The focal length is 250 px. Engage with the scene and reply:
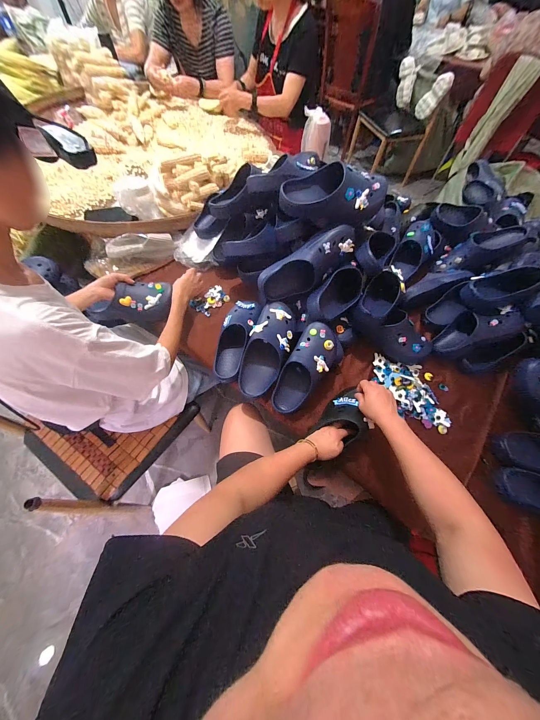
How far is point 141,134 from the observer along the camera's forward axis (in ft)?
3.650

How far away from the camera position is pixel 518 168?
1.269 meters

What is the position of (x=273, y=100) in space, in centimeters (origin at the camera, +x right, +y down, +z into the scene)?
(1.5, -122.9, 116.4)

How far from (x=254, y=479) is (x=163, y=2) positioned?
220.9cm

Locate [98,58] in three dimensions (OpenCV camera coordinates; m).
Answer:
(-0.805, -1.418, 1.155)

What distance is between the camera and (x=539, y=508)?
1.878ft

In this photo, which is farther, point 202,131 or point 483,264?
point 202,131

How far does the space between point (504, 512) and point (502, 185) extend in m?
1.510

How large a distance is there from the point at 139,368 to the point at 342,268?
0.586 meters

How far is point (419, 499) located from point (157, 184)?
3.922ft

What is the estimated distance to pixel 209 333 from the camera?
0.836 meters

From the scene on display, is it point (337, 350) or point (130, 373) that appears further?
point (337, 350)

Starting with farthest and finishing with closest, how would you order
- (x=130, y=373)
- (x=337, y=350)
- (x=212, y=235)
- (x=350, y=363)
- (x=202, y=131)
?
(x=202, y=131) → (x=212, y=235) → (x=350, y=363) → (x=337, y=350) → (x=130, y=373)

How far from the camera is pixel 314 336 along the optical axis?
25.45 inches

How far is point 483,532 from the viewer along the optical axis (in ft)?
1.138

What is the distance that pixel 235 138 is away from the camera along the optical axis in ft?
4.074

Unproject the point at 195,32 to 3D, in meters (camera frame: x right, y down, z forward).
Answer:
(-0.397, -1.746, 1.310)

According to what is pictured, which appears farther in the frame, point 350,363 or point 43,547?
point 43,547

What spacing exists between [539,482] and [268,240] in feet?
3.071

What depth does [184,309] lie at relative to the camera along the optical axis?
738mm

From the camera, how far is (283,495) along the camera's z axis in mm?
638

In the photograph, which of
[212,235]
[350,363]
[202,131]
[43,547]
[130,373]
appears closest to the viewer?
[130,373]

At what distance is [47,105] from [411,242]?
1.812 metres
